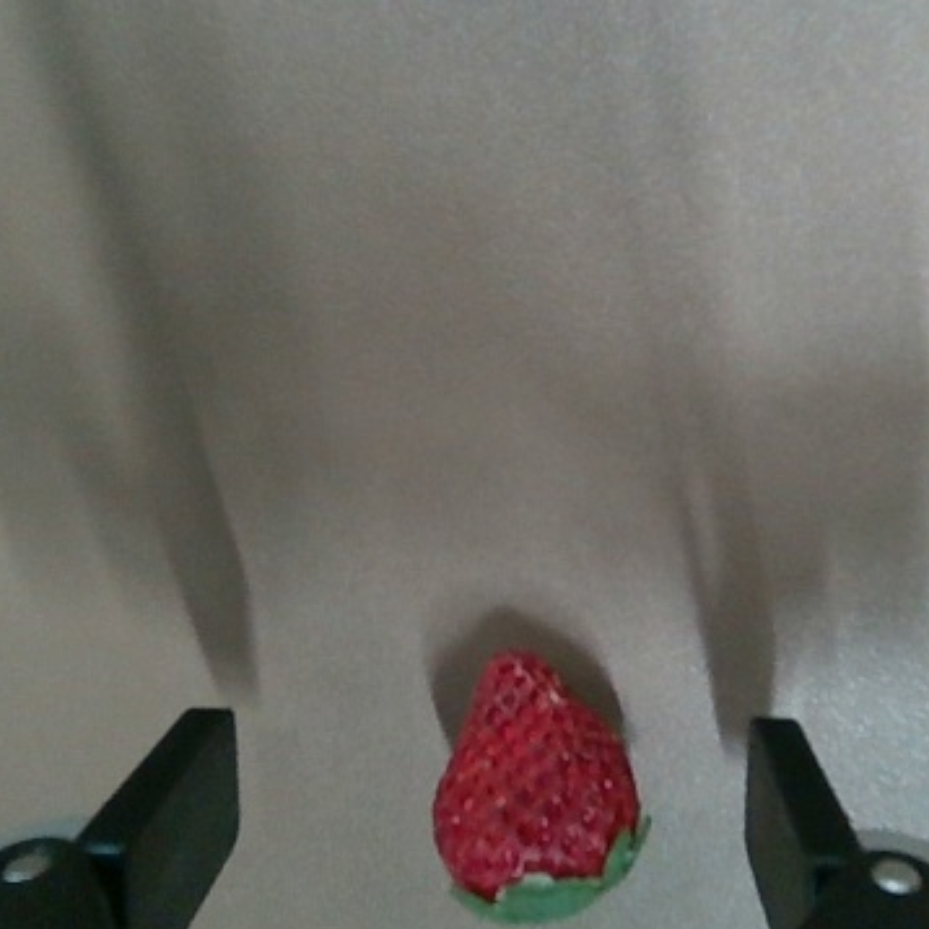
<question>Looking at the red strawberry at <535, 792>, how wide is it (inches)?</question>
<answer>Maybe 1.2 in.</answer>
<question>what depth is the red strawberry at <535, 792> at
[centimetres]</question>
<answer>I'd say 14.0 cm.</answer>
